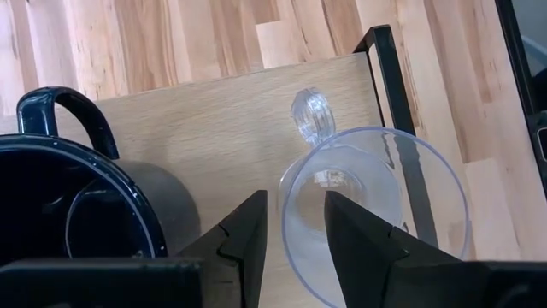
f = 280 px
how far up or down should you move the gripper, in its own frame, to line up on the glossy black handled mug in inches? 1.4 down
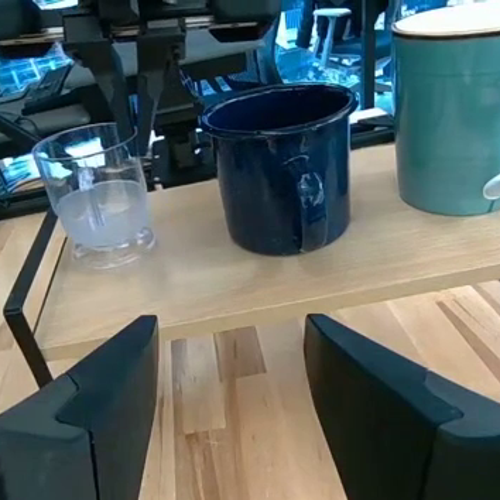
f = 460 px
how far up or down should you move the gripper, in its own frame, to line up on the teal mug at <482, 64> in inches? 2.6 up
